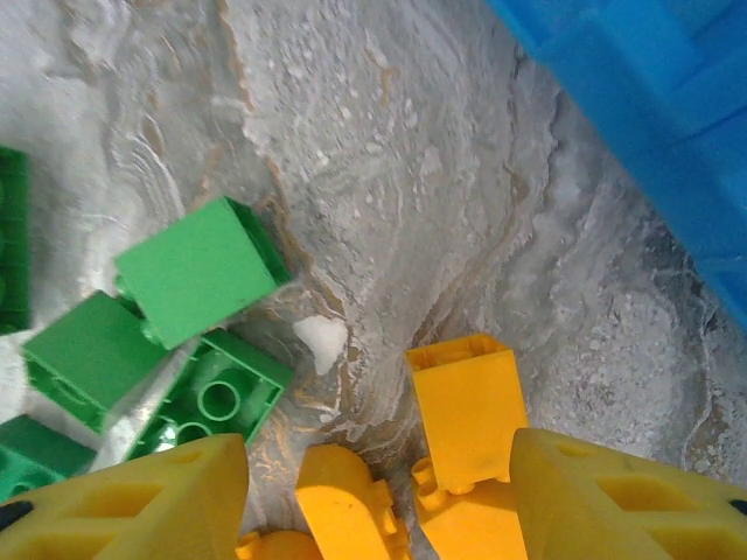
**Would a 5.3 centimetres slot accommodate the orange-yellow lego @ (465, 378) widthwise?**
yes

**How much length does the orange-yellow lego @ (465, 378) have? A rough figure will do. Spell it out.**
five centimetres

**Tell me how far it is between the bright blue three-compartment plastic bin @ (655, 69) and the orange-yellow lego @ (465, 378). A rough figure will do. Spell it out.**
nine centimetres

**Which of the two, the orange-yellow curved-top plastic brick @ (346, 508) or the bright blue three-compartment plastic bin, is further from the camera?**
the orange-yellow curved-top plastic brick

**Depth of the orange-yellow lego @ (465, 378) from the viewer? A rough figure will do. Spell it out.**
fourteen centimetres

